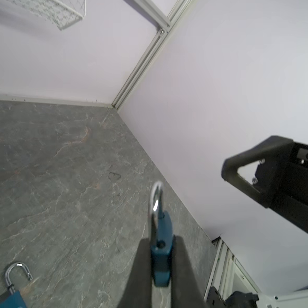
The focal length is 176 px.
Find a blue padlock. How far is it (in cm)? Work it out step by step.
Pixel: (161, 261)
Opposite edges: (150, 234), (173, 234)
Apparent size = 173 - 150 = 23 px
Real size ~ 1.1 cm
Depth = focal length * real size / apparent size = 176 * 1.1 / 23 = 8.4 cm
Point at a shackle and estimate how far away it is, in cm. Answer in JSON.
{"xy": [155, 201], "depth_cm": 9.1}
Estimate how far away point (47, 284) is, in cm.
29.6
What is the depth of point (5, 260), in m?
0.280
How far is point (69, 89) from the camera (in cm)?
62.3
